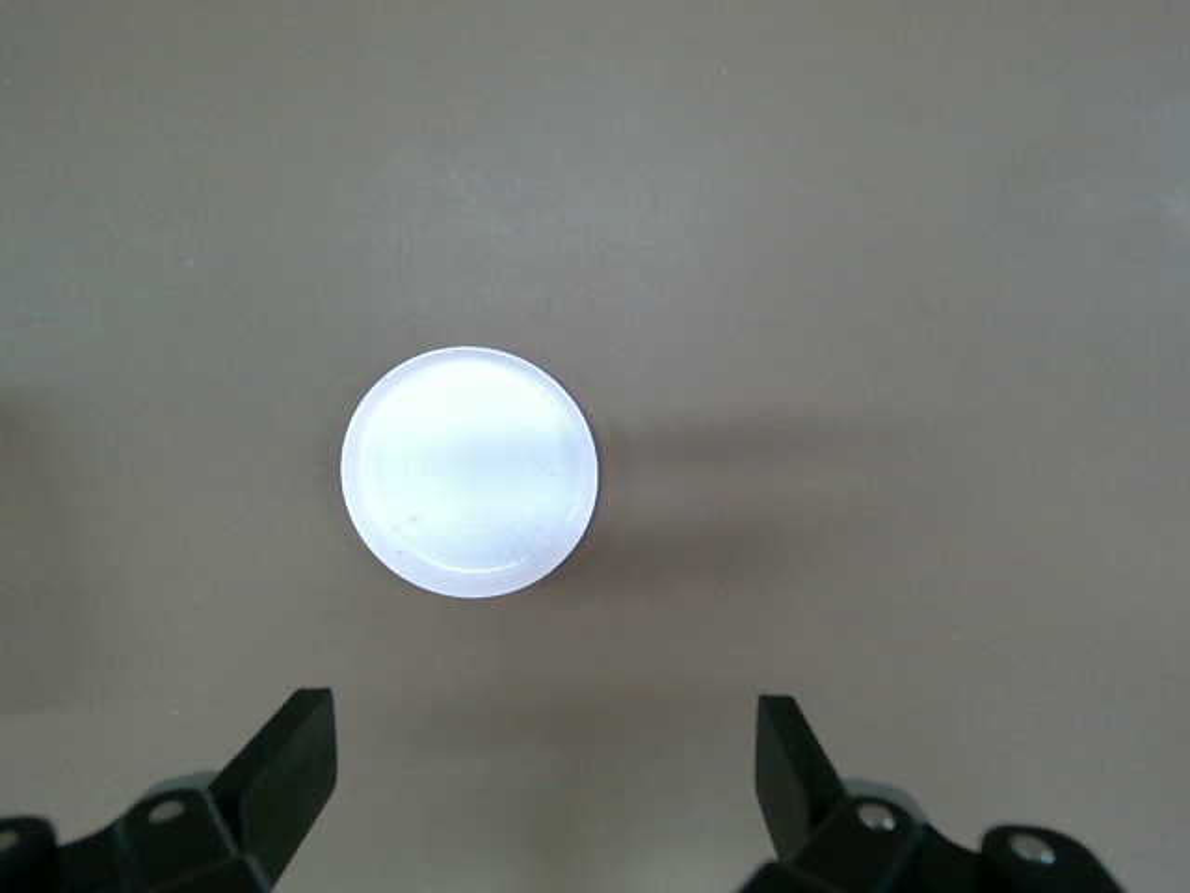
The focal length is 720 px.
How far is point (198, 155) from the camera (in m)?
0.49
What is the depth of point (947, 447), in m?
0.54
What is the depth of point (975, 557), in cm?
55.1
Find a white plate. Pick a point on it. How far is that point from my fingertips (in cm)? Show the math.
Where the fingertips would meet: at (552, 711), depth: about 16.4 cm
White plate: at (469, 471), depth: about 53.2 cm
Ahead = object depth - fingertip depth = 53.2 - 16.4 = 36.8 cm
Right of the fingertips: about -8.5 cm
Down from the fingertips: about -4.3 cm
Distance = sqrt(ahead^2 + right^2 + down^2) = sqrt(36.8^2 + (-8.5)^2 + (-4.3)^2) = 38.0 cm
